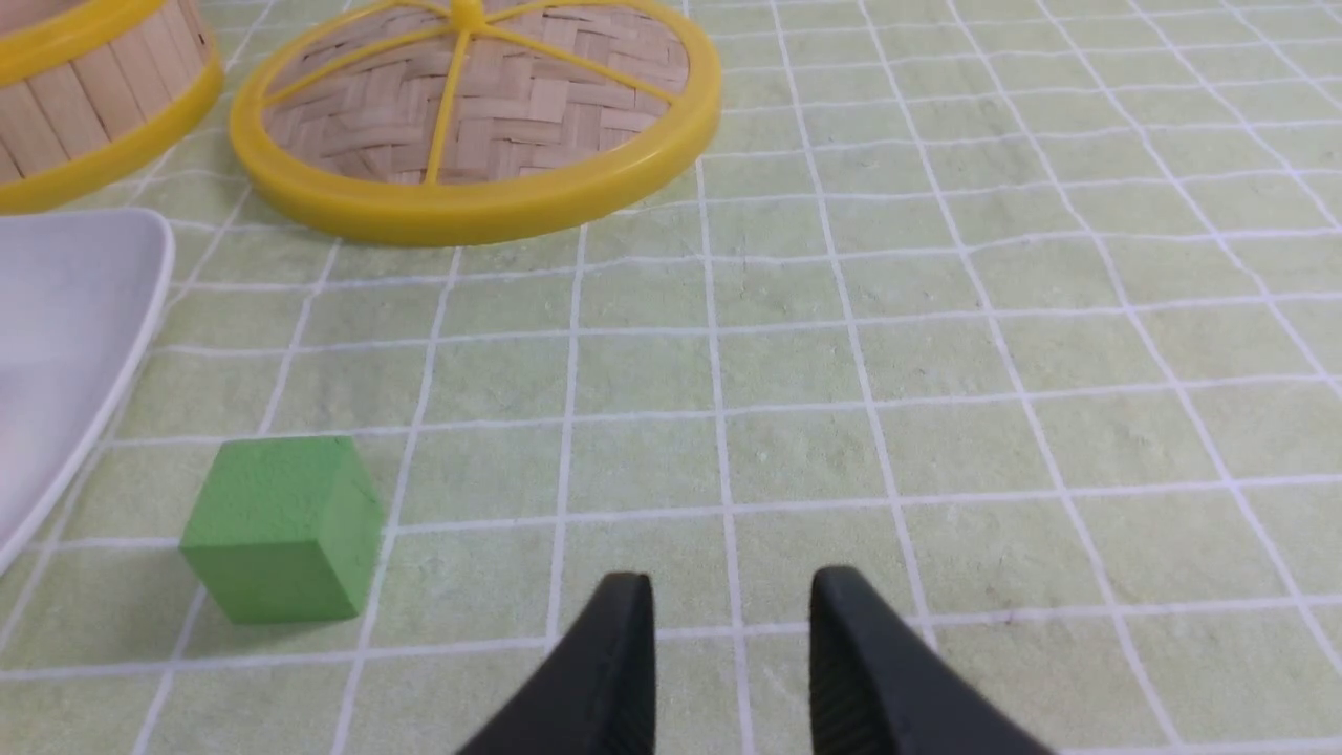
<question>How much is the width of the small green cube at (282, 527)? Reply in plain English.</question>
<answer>Just about 5.2 cm.</answer>
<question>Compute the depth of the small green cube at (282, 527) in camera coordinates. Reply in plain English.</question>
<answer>Depth: 22.9 cm.</answer>
